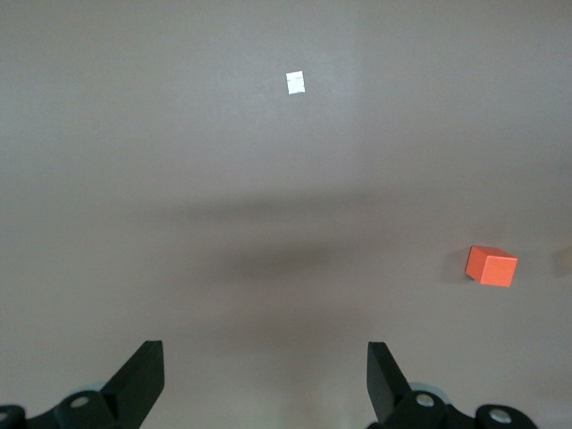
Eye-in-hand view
What is the remaining forward travel for the fingers to reach the small white tag? Answer: 0.367 m
wrist cam says up or down from the tool axis for the small white tag? Answer: up
Looking at the image, is the small white tag situated on the gripper's left or right? Answer: right
